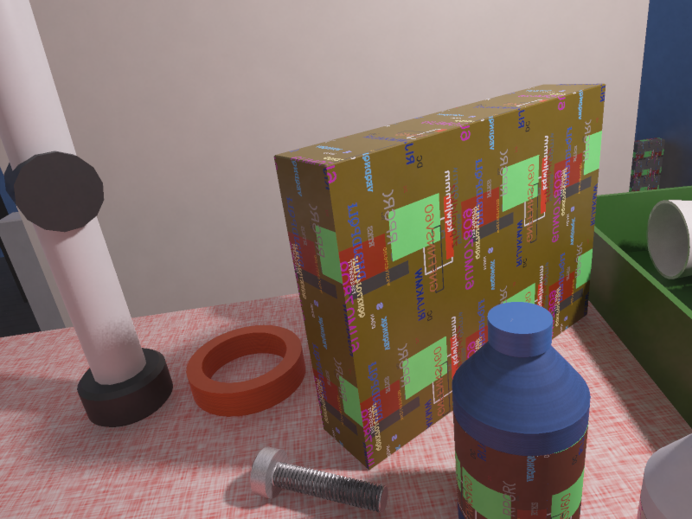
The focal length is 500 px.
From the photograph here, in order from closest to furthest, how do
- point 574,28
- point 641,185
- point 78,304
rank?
point 78,304
point 574,28
point 641,185

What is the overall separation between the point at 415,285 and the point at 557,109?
0.570 ft

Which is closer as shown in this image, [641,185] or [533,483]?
[533,483]

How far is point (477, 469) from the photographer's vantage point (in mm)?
257

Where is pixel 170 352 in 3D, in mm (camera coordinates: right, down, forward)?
(-180, 95, 515)

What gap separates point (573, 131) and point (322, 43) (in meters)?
0.519

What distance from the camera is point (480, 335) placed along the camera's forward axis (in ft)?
1.254

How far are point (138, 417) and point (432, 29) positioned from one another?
27.53 inches

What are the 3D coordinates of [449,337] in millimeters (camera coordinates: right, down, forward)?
(74, 56, 359)

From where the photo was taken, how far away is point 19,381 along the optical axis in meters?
0.500

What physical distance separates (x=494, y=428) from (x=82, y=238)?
1.020 feet

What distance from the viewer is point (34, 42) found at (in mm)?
328

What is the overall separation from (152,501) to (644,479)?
29.9 cm

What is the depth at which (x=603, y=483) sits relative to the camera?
312 millimetres

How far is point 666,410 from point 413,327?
197 mm

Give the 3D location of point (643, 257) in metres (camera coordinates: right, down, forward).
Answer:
(0.338, -0.002, 0.570)

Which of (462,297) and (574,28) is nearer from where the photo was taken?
(462,297)

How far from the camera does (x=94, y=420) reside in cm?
41.7

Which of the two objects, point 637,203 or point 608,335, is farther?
point 637,203

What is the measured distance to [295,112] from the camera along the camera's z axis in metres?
0.832

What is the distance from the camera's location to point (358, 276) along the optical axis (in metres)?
0.291

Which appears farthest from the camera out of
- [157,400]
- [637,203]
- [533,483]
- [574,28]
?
[574,28]

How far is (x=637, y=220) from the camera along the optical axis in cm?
57.0
